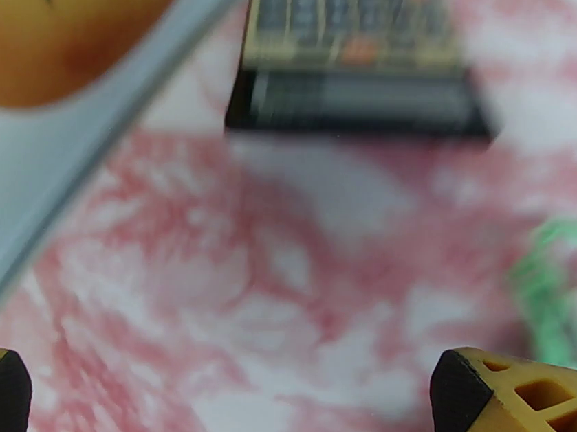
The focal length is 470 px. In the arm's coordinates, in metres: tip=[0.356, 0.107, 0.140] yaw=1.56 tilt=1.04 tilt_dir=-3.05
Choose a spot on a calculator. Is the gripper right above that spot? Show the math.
Calculator: at (351, 56)
Spot straight below the gripper: (252, 393)
Gap right in the image ≈ 0.070 m
Gap up in the image ≈ 0.180 m
Image right, in the arm's axes = (cos(yaw), sin(yaw)) = (cos(1.56), sin(1.56)) = (0.011, 1.000)
Image up, in the arm's axes = (-sin(yaw), cos(yaw)) = (-1.000, 0.011)
Move = gap right × image right + gap up × image up = 0.070 × (0.011, 1.000) + 0.180 × (-1.000, 0.011) = (-0.179, 0.072) m
Goal = tip + move = (0.356, 0.107) + (-0.179, 0.072) = (0.177, 0.179) m
Length of the move = √((-0.179)² + 0.072²) = 0.193 m
Lined up (within 0.02 m)? 0.193 ≥ 0.02, so no
